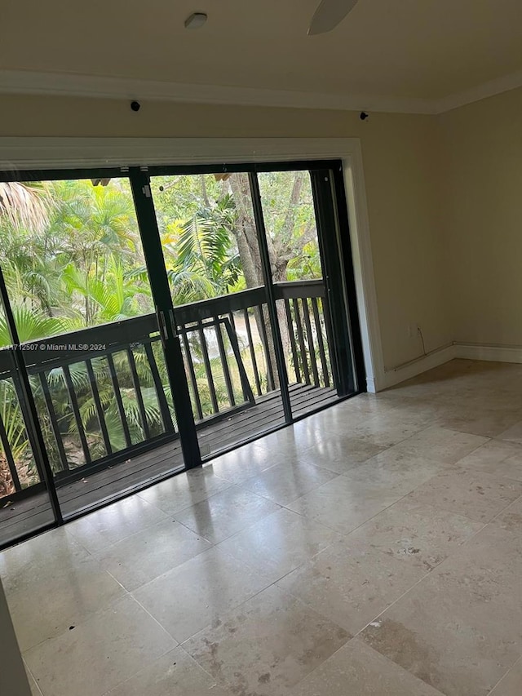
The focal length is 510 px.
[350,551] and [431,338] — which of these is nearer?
[350,551]

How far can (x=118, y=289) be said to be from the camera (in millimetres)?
3172

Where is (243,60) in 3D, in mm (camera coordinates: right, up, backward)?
(-100, 1632, -2898)

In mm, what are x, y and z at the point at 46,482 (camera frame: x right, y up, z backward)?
(-1259, -789, -2988)

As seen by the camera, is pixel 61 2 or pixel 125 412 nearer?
pixel 61 2

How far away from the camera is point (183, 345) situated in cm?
367

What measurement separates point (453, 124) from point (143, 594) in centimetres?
460

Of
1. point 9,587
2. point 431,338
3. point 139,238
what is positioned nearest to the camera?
point 9,587

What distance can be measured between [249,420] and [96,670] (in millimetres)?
2396

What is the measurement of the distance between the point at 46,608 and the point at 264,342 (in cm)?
249

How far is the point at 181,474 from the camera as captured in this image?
135 inches

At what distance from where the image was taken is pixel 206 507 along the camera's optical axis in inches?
115

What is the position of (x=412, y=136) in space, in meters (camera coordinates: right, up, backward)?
(1.37, 1.92, -4.62)

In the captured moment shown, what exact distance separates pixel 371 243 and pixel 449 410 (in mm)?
1523

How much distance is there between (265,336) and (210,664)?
270 cm

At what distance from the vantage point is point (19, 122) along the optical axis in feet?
8.64

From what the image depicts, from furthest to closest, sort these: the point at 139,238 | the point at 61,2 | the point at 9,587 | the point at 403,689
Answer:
the point at 139,238, the point at 9,587, the point at 61,2, the point at 403,689

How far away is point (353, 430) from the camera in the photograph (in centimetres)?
374

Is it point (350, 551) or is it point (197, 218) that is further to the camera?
point (197, 218)

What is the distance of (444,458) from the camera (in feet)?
10.0

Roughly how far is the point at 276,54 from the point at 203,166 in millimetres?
864

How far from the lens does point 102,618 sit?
7.00ft

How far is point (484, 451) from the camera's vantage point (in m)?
3.07
